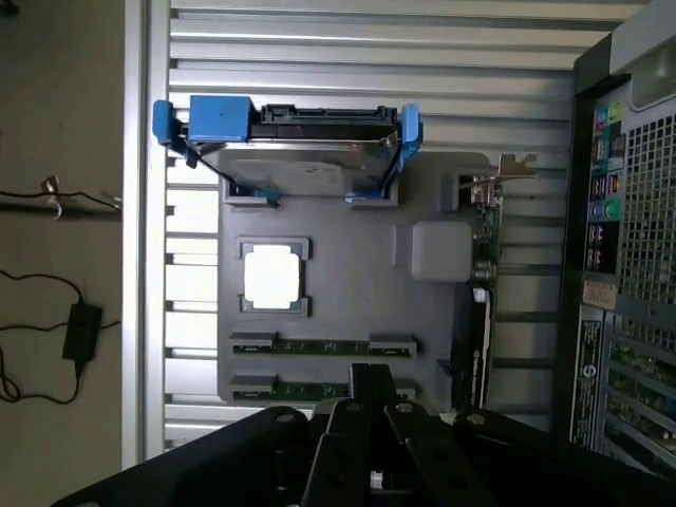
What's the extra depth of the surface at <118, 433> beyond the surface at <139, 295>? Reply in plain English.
Around 0.900m deeper.
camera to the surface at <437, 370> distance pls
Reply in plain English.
0.329m or so.
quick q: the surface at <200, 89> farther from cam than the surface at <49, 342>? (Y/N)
N
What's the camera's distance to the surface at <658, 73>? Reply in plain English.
About 0.253m.
